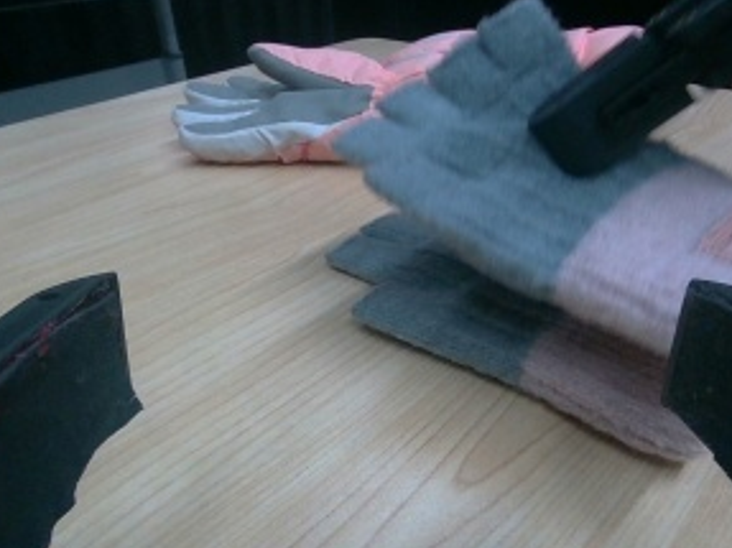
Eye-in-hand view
Input: Give me the range from the camera to the lifted glove at (x=570, y=212). Give it in m. Just the number.
Output: 0.165
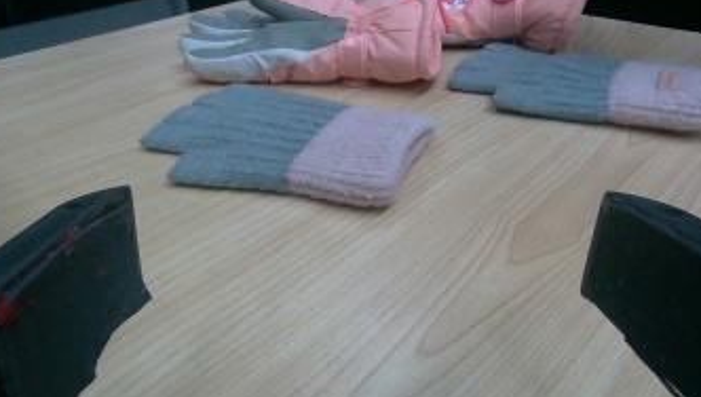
Input: Give me the range from the camera to the knit glove at (x=294, y=140). Give it in m. Just the number.
Output: 0.245
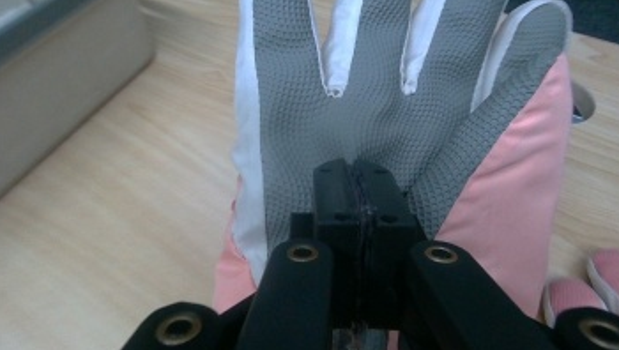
Input: Give me the range from the camera to the pink-and-grey glove at (x=397, y=80). Give it in m. Just the number.
Output: 0.127
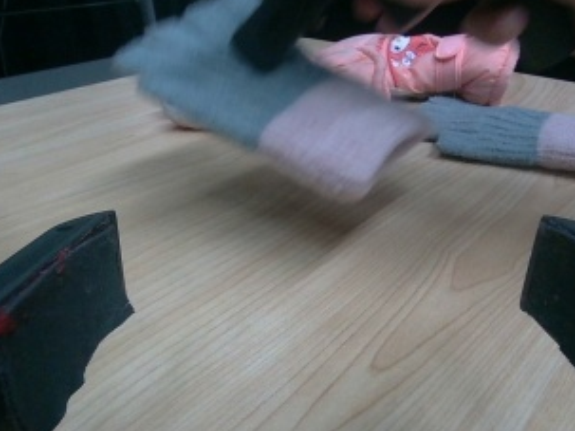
Input: Give me the range from the camera to the held glove at (x=281, y=109). Give it in m. Just the number.
Output: 0.193
